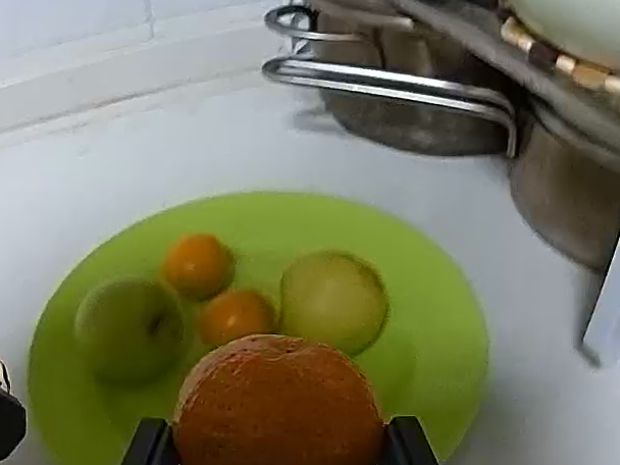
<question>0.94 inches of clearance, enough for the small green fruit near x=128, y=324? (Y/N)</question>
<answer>N</answer>
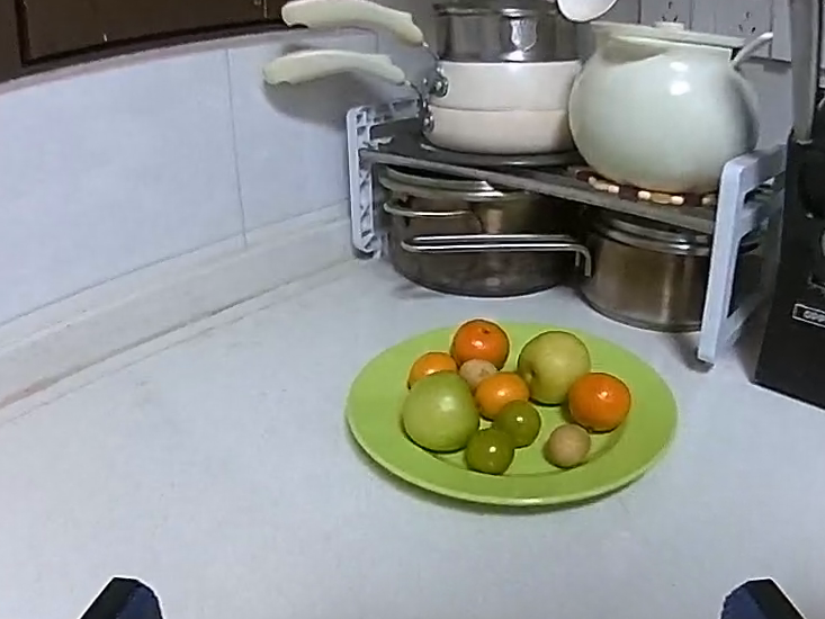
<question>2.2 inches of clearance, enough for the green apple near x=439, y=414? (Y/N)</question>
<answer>Y</answer>
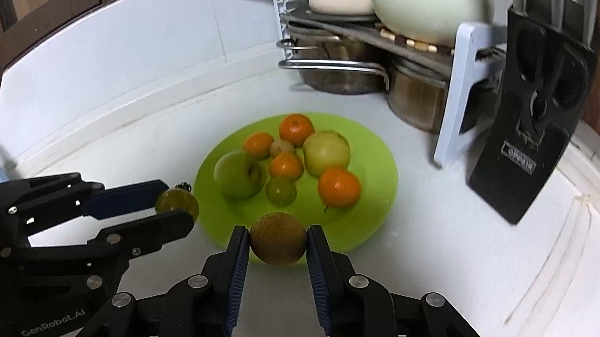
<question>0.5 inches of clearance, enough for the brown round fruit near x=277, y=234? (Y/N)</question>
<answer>N</answer>
